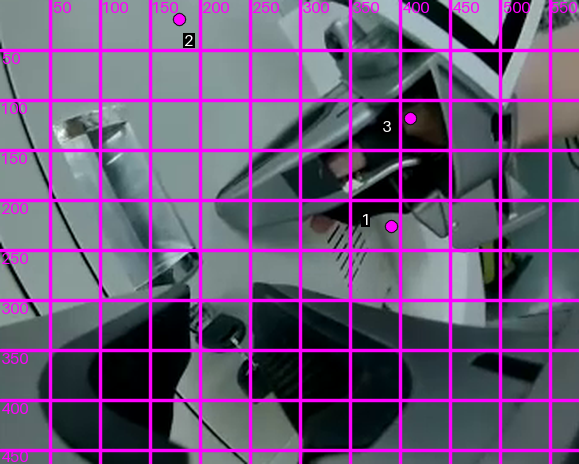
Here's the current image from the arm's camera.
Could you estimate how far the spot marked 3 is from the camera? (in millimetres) Roughly 96 millimeters.
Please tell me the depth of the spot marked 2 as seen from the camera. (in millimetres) Roughly 144 millimeters.
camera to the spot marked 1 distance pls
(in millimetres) Roughly 366 millimeters.
